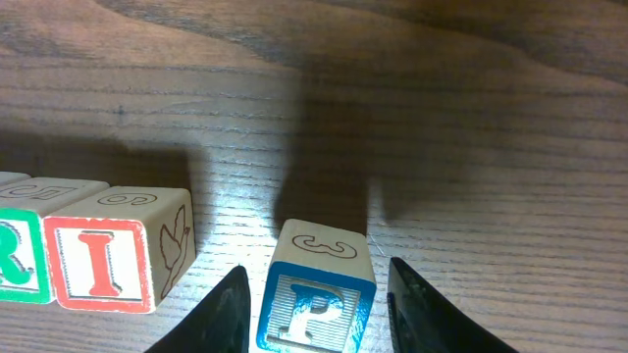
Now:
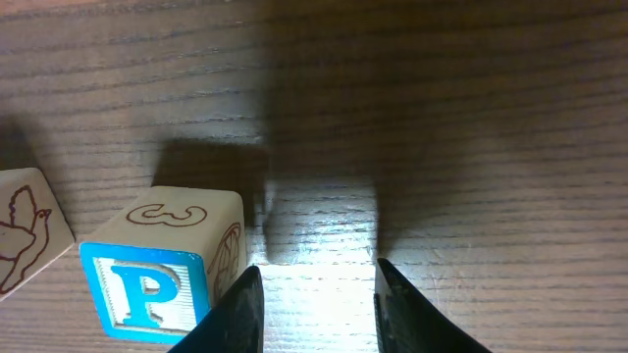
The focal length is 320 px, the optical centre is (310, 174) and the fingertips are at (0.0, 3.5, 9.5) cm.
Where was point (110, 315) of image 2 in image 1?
[267, 328]
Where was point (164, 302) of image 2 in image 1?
[322, 322]
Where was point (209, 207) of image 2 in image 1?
[353, 245]
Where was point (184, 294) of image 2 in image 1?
[344, 317]
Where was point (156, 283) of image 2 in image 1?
[323, 304]
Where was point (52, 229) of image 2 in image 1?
[188, 244]
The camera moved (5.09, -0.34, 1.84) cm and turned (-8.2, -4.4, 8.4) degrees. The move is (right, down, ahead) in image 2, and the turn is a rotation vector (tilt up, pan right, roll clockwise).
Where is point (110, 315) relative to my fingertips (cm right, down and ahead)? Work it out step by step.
In image 1: (267, 328)
Lens distortion: small
Without the rotation = (267, 328) rotated by (8.2, 4.4, -8.4) degrees = (312, 277)
Shift in x = 312 − 110 = 202 px
Pixels from centre = 312 − 310 = 2 px
Depth = (focal length × move right − pixels from centre × move ahead) ÷ shift = (320 × 5.09 − 2 × 1.84) ÷ 202 = (1628.8 − 3.68) ÷ 202 = 1625.12 ÷ 202 = 8.0 cm
Right of the camera = (x − centre x) × depth ÷ focal length = (110 − 310) × 8.0 ÷ 320 = -5.0 cm
Down from the camera = (y − centre y) × depth ÷ focal length = (315 − 174) × 8.0 ÷ 320 = 3.5 cm
Offset = (right, down, depth) − fingertips = (-5.0, 3.5, 8.0) − (0.0, 3.5, 9.5) = (-5.0, 0.0, -1.5) cm
Is that point where the fingertips would close? no
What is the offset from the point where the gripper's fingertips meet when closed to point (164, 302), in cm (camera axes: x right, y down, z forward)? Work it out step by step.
In image 1: (322, 322)
Lens distortion: small
Without the rotation = (322, 322) rotated by (8.2, 4.4, -8.4) degrees = (363, 266)
Shift in x = 363 − 164 = 199 px
Pixels from centre = 363 − 310 = 53 px
Depth = (focal length × move right − pixels from centre × move ahead) ÷ shift = (320 × 5.09 − 53 × 1.84) ÷ 199 = (1628.8 − 97.52) ÷ 199 = 1531.28 ÷ 199 = 7.7 cm
Right of the camera = (x − centre x) × depth ÷ focal length = (164 − 310) × 7.7 ÷ 320 = -3.5 cm
Down from the camera = (y − centre y) × depth ÷ focal length = (302 − 174) × 7.7 ÷ 320 = 3.1 cm
Offset = (right, down, depth) − fingertips = (-3.5, 3.1, 7.7) − (0.0, 3.5, 9.5) = (-3.5, -0.4, -1.8) cm
Is that point where the fingertips would close? maybe
